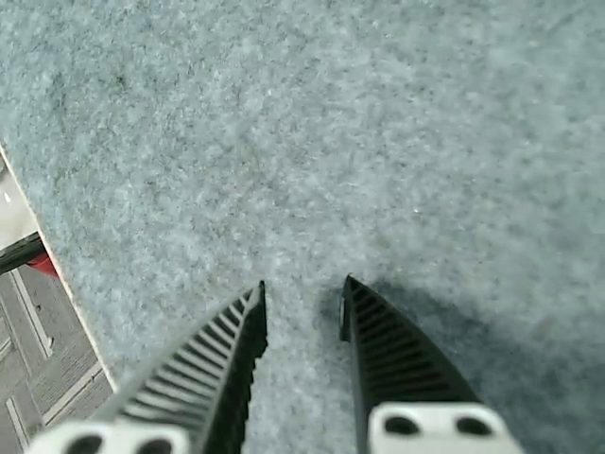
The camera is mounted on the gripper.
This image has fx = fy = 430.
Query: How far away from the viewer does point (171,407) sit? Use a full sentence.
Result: Relative to the camera, point (171,407) sits at a depth of 0.082 metres.
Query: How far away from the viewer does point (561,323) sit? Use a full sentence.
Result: Relative to the camera, point (561,323) sits at a depth of 0.107 metres.
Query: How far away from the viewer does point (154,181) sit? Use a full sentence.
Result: Relative to the camera, point (154,181) sits at a depth of 0.169 metres.
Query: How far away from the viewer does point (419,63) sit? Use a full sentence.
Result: Relative to the camera, point (419,63) sits at a depth of 0.134 metres.
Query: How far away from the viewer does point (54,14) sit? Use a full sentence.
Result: Relative to the camera, point (54,14) sits at a depth of 0.216 metres.
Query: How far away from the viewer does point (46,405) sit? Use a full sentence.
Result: Relative to the camera, point (46,405) sits at a depth of 1.080 metres.
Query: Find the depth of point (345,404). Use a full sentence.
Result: The distance between the camera and point (345,404) comes out to 0.126 metres.
